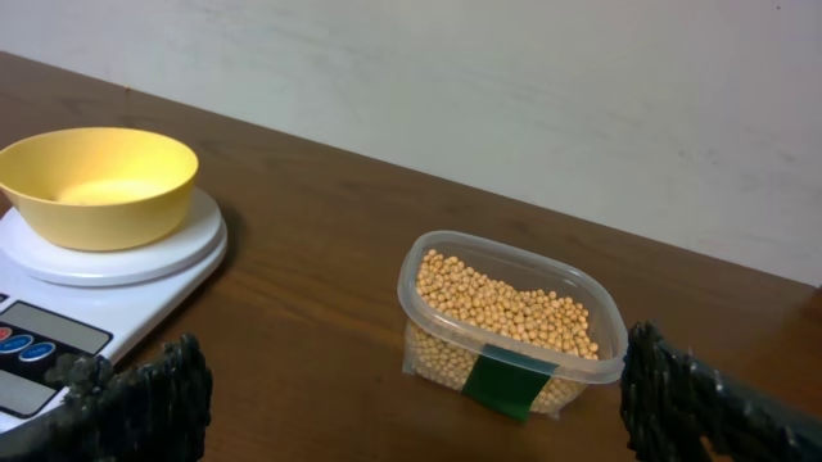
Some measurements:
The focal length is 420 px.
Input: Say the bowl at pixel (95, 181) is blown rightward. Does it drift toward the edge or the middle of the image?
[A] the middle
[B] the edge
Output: [A]
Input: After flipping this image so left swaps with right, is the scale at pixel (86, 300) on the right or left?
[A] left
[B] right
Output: [B]
